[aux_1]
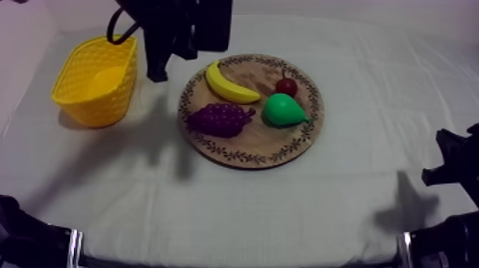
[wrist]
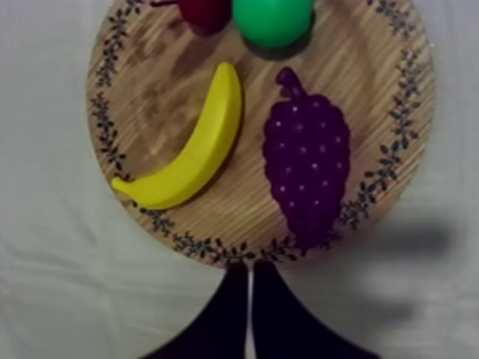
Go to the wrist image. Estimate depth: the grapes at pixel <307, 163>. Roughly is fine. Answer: about 11 in
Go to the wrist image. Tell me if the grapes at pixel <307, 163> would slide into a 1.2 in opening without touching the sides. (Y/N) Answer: N
